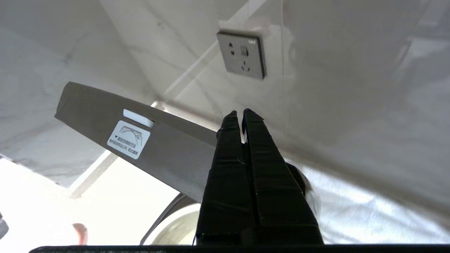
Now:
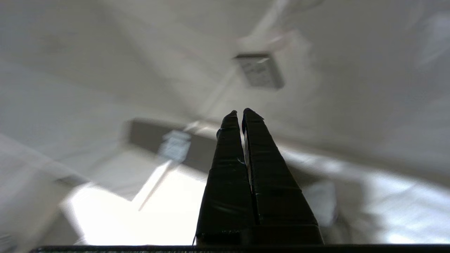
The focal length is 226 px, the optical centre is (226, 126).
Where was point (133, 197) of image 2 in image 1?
[69, 182]
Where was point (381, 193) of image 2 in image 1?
[343, 203]
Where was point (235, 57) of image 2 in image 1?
[218, 33]
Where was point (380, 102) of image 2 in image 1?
[369, 111]
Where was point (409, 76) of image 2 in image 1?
[411, 87]
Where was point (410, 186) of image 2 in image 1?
[369, 199]
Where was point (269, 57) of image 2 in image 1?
[256, 40]
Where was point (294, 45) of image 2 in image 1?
[291, 29]
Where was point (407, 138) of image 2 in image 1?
[382, 152]
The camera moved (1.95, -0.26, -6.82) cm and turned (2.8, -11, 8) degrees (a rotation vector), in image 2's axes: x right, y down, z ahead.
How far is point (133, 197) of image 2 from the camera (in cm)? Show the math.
In image 1: (69, 182)
Lens distortion: small
With the camera's turn undone = (69, 182) rotated by (-2.8, 11, -8) degrees = (133, 204)
Shift in y = 204 - 197 = 7 px, too small to triangulate
Depth ~ 77.1 cm
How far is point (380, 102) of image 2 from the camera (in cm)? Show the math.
In image 1: (369, 111)
Lens distortion: small
With the camera's turn undone = (369, 111) rotated by (-2.8, 11, -8) degrees = (435, 94)
Shift in x = 435 - 380 = 55 px
Pixels from centre = 435 - 226 = 209 px
Depth = (focal length * move right - pixels from centre * move ahead) / shift = (226 * 1.95 - 209 * (-6.82)) / 55 = (440.7 - (-1425.38)) / 55 = 1866.08 / 55 = 33.9 cm
